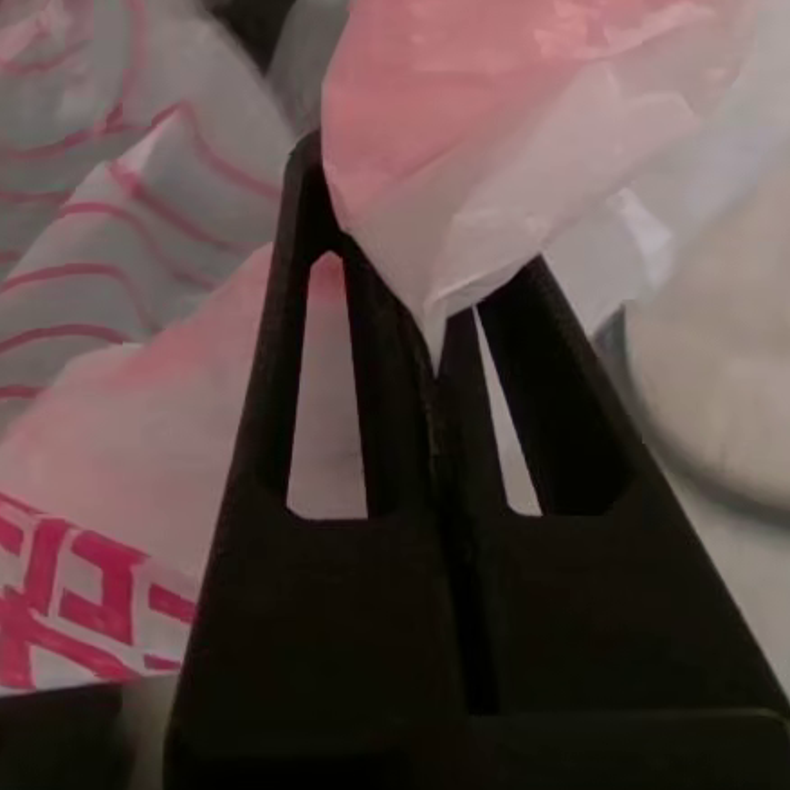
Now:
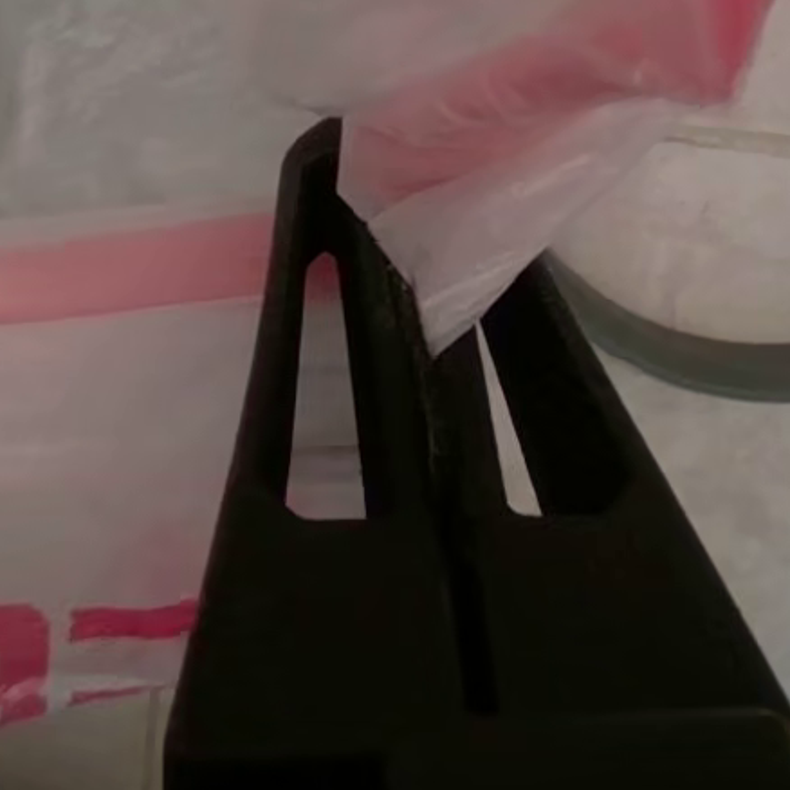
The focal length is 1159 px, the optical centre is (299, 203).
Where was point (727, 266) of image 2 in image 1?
[769, 436]
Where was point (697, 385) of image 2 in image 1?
[733, 516]
